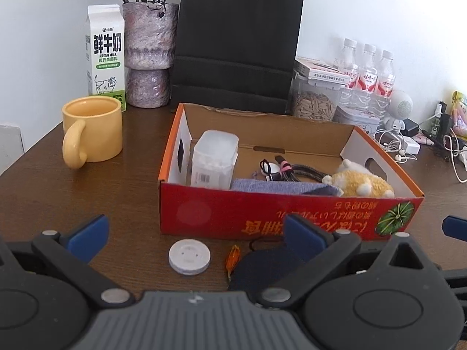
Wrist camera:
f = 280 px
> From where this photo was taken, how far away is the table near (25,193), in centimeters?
approx. 31.7 centimeters
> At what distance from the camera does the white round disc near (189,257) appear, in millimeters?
approx. 250 millimeters
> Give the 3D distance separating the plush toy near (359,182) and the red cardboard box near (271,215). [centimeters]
approx. 12.2 centimeters
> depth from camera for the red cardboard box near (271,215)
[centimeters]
approx. 26.3 centimeters
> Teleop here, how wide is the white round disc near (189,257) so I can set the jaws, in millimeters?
approx. 41 millimeters
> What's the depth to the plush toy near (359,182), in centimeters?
approx. 28.2 centimeters
